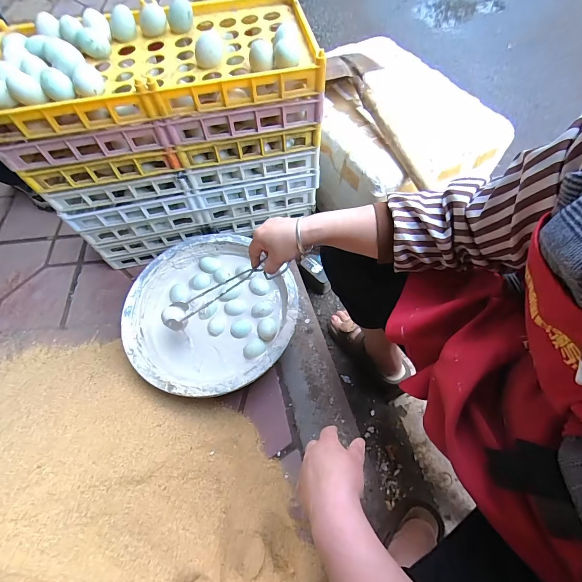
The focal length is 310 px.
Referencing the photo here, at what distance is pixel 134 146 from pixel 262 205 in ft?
1.029

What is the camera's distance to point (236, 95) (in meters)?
0.552

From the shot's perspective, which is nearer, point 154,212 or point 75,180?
point 75,180

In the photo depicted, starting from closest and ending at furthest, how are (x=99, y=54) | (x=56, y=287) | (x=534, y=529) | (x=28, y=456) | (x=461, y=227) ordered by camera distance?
(x=534, y=529) → (x=461, y=227) → (x=28, y=456) → (x=99, y=54) → (x=56, y=287)

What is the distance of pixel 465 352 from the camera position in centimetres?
34.1

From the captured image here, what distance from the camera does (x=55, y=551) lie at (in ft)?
1.523

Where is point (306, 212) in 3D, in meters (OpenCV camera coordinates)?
(0.042, -0.215, 0.835)

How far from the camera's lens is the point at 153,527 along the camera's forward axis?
528 mm

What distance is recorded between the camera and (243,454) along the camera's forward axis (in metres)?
0.634

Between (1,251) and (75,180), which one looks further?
(1,251)

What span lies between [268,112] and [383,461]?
0.792m

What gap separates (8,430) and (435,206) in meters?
0.815

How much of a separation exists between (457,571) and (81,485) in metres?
0.546

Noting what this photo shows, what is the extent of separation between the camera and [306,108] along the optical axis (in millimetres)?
579

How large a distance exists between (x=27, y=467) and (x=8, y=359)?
408 millimetres

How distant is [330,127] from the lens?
78.9cm

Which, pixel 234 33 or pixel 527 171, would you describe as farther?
pixel 234 33

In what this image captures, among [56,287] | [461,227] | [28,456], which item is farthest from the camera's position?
[56,287]

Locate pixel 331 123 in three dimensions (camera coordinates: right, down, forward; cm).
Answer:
(10.5, -43.4, 79.3)

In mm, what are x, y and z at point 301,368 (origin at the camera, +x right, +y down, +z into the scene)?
(24, 184, 727)

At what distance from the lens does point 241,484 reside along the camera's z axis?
1.995ft

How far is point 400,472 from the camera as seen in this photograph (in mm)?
705

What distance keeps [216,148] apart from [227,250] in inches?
10.20
